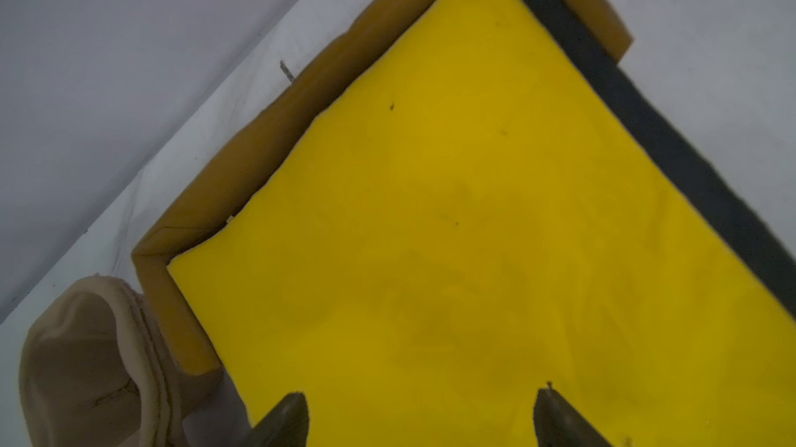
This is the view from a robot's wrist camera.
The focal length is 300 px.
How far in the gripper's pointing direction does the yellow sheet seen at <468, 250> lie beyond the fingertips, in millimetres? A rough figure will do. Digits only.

38

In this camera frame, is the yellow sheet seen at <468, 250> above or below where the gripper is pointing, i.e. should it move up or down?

up

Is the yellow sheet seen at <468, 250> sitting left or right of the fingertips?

right

